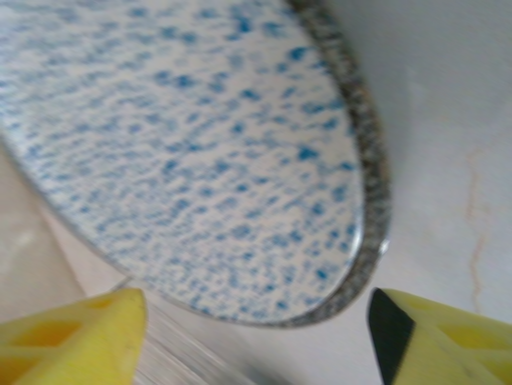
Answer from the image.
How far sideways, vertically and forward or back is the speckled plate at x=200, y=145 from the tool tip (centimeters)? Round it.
The gripper-frame move from the fingertips to the speckled plate at x=200, y=145 is 3 cm left, 2 cm up and 7 cm forward.
